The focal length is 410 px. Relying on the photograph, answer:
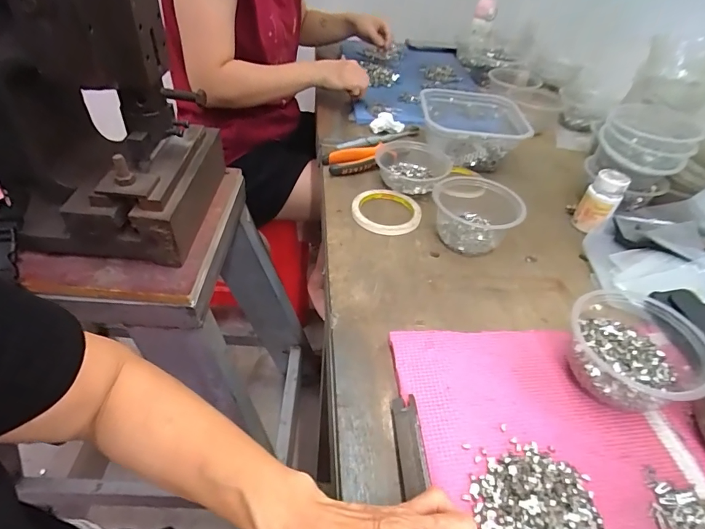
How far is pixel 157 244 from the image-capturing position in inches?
19.80

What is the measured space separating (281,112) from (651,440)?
0.883 metres

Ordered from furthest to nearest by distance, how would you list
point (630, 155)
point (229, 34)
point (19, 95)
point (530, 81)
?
1. point (530, 81)
2. point (229, 34)
3. point (630, 155)
4. point (19, 95)

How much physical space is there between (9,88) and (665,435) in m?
0.721

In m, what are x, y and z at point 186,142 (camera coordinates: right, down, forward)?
(-0.223, -0.164, 0.557)

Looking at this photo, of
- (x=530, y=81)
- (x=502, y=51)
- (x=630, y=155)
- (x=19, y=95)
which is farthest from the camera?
(x=502, y=51)

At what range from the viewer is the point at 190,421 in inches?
12.44

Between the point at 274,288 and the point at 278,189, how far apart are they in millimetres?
253

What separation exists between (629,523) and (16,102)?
0.690 metres

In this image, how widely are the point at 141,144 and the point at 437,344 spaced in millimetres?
420

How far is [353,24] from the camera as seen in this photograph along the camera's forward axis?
932mm

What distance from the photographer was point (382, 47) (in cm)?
97.3

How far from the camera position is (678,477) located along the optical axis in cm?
33.5

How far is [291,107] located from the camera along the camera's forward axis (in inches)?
38.26

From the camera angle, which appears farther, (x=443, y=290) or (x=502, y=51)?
(x=502, y=51)

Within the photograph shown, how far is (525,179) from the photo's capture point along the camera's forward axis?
708 mm

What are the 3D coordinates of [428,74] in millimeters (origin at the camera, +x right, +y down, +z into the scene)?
(181, -453, 984)

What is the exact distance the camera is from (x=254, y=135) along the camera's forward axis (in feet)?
3.092

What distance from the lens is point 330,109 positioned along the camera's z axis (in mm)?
832

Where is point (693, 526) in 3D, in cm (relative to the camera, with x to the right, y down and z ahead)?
(25.3, 19.4, 30.6)

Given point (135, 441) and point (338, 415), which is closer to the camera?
point (135, 441)

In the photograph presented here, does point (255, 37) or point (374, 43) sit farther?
point (374, 43)

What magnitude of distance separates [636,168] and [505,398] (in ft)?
1.291
